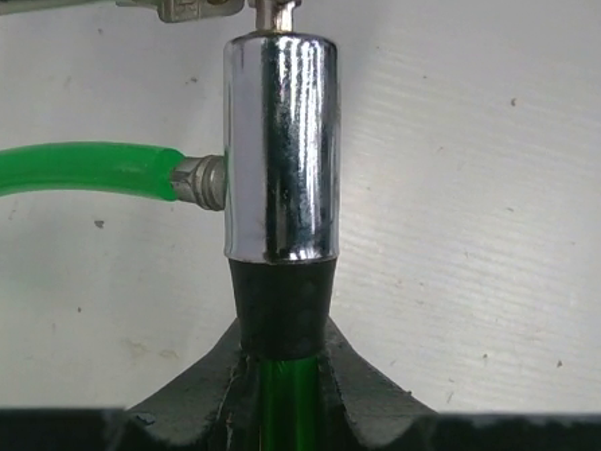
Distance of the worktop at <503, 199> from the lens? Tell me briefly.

21.9 cm.

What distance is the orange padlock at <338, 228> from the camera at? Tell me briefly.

This photo doesn't show any orange padlock.

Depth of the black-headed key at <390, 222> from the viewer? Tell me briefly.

I can't spot any black-headed key.

